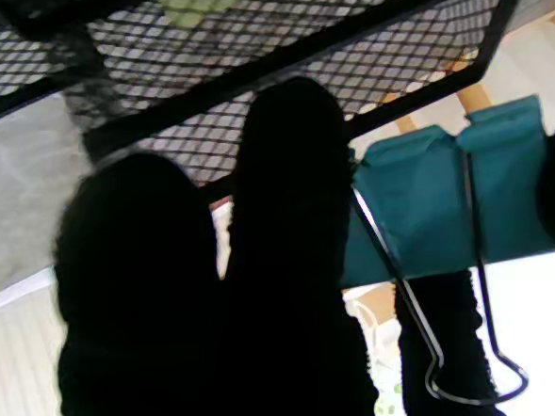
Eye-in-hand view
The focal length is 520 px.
Prompt: Seen from the camera, which is farther off, point (166, 104) or point (4, 82)?
Response: point (4, 82)

Prompt: Seen from the camera, which is farther off, point (455, 401) or point (77, 168)?
Response: point (77, 168)

Prompt: Seen from the camera, which is farther off, point (1, 28) or the binder clip at (449, 195)?
Response: point (1, 28)

Prompt: What's the depth to point (476, 248), in cm? Roughly is fine.
Response: 9 cm

Prompt: What's the z-distance of point (310, 55) from the camera, in cm? Roughly is fine.
Response: 10 cm

Prompt: how far between the binder clip at (449, 195) and point (1, 28)
Use cm. Roughly is fine.
Response: 16 cm

